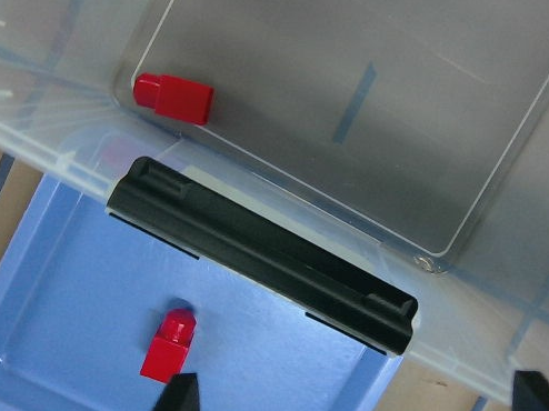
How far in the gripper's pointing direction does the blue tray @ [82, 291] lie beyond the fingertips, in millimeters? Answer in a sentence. Measured along the approach axis, the fingertips are short of the blue tray @ [82, 291] by 280 millimeters.
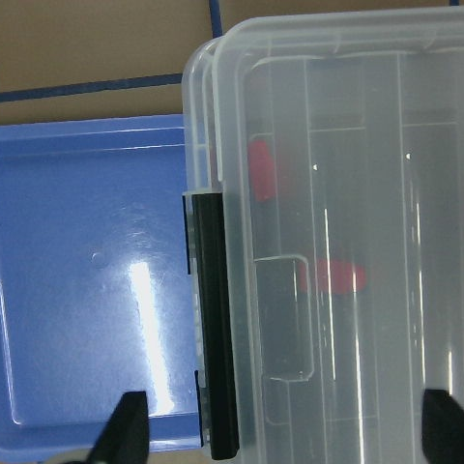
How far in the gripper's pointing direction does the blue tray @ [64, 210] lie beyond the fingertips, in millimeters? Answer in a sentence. Measured along the approach axis, the fingertips are short of the blue tray @ [64, 210] by 305 millimeters.
